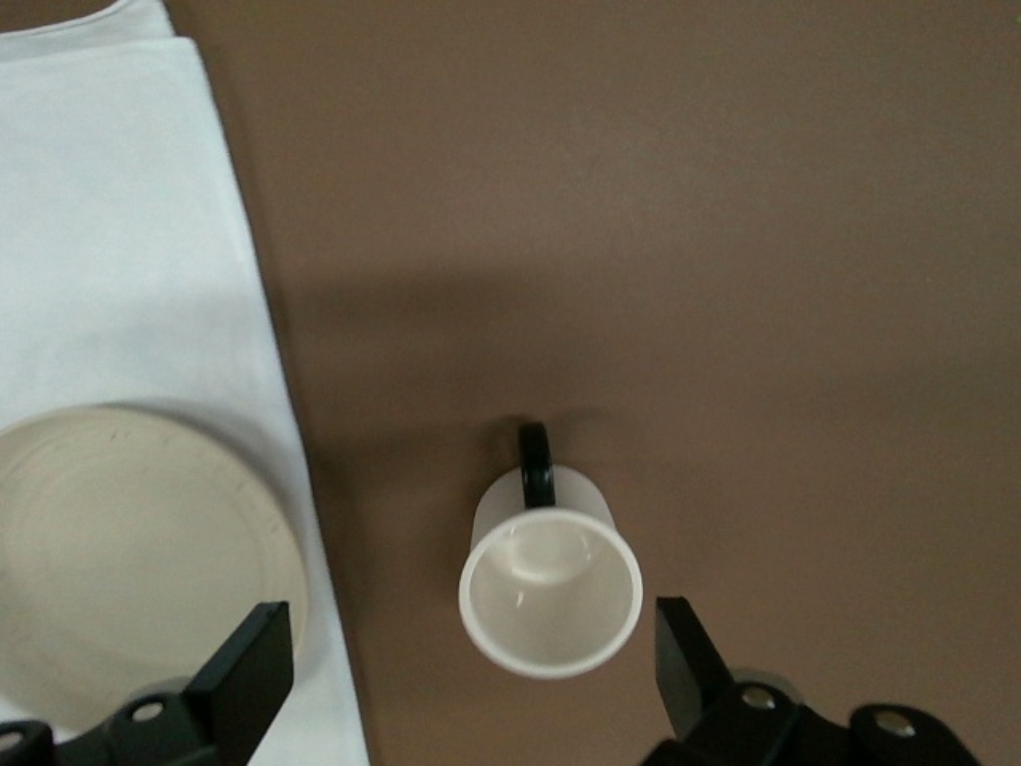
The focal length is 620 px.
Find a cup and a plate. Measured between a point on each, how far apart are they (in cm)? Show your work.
Cup: pixel (551, 578), depth ~ 39.8 cm
Plate: pixel (144, 538), depth ~ 39.0 cm
Difference across the image ~ 26.1 cm
Depth difference = 39.8 - 39.0 = 0.8 cm
Total distance = sqrt(difference across the image**2 + depth difference**2) = sqrt(26.1**2 + 0.8**2) = 26.1 cm
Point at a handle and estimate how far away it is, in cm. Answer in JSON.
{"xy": [533, 446], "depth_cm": 35.1}
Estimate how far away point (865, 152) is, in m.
0.348
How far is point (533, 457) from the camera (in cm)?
34.4
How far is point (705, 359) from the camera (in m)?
0.376
